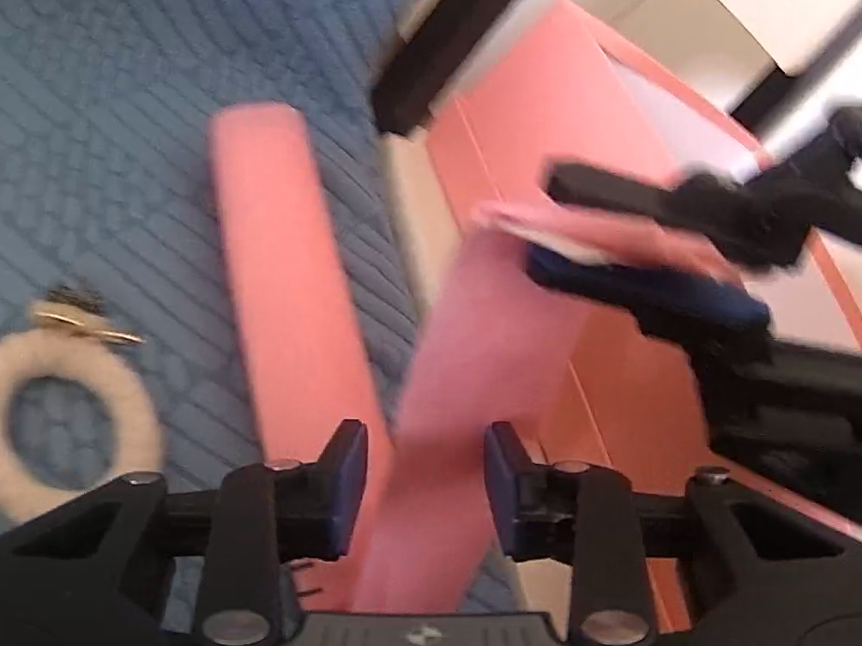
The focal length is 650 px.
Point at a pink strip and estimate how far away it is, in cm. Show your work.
Pixel: (291, 281)
Opposite edges: (246, 369), (360, 338)
Span in the image = sqrt((360 - 246)^2 + (369 - 338)^2) = 118 px
Actual span ≈ 4.2 cm
Depth = focal length * actual span / span in the image = 650 * 4.2 / 118 = 23.1 cm
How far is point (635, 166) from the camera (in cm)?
27.4
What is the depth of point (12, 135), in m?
0.205
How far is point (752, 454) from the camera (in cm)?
13.5
